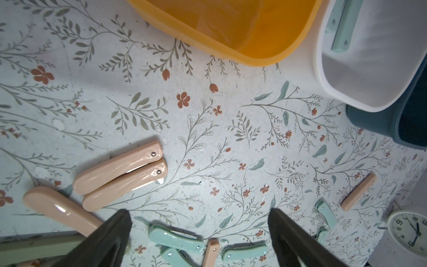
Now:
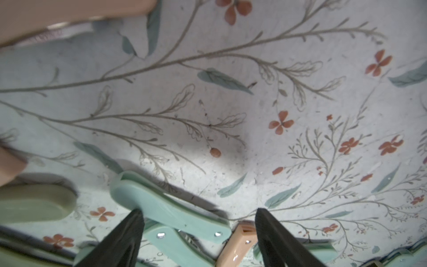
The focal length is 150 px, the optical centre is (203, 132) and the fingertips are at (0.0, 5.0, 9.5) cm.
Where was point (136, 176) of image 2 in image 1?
[158, 225]
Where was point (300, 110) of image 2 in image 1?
[220, 185]
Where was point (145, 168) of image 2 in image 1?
[162, 221]
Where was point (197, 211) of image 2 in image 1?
[187, 237]
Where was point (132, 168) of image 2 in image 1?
[156, 222]
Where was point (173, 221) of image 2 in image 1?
[175, 244]
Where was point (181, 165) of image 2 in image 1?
[176, 216]
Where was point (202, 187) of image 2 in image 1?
[187, 225]
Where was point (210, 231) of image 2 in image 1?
[194, 246]
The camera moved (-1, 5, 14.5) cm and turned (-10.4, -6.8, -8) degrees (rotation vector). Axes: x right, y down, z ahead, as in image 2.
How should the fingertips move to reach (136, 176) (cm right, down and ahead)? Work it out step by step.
Match in image 1: (158, 225)
Lens distortion: small
Corrected for the turn = (158, 225) rotated by (10.4, 6.8, 8) degrees = (170, 184)
Parallax in x = 170 - 136 = 34 px
Pixels from centre = 170 - 203 = -33 px
Depth = (focal length · move right - pixels from centre · move ahead) / parallax = (150 · (-1) - (-33) · 14.5) / 34 = (-150 - (-478.5)) / 34 = 328.5 / 34 = 9.7 cm
Right of the camera ≈ -4.3 cm
Down from the camera ≈ 2.6 cm
From the fingertips = (right, down, depth) - fingertips = (-4.3, 2.6, 9.7) - (0.0, 5.0, 9.5) = (-4.3, -2.4, 0.2) cm
Between the fingers? no
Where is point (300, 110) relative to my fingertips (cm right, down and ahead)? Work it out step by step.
Match in image 1: (220, 185)
Lens distortion: small
Corrected for the turn = (220, 185) rotated by (10.4, 6.8, 8) degrees = (232, 160)
Parallax in x = 232 - 300 = -68 px
Pixels from centre = 232 - 203 = 29 px
Depth = (focal length · move right - pixels from centre · move ahead) / parallax = (150 · (-1) - 29 · 14.5) / (-68) = (-150 - 420.5) / (-68) = -570.5 / (-68) = 8.4 cm
Right of the camera = (x - centre x) · depth / focal length = (300 - 203) · 8.4 / 150 = 5.4 cm
Down from the camera = (y - centre y) · depth / focal length = (110 - 132) · 8.4 / 150 = -1.2 cm
From the fingertips = (right, down, depth) - fingertips = (5.4, -1.2, 8.4) - (0.0, 5.0, 9.5) = (5.4, -6.2, -1.1) cm
Between the fingers? no
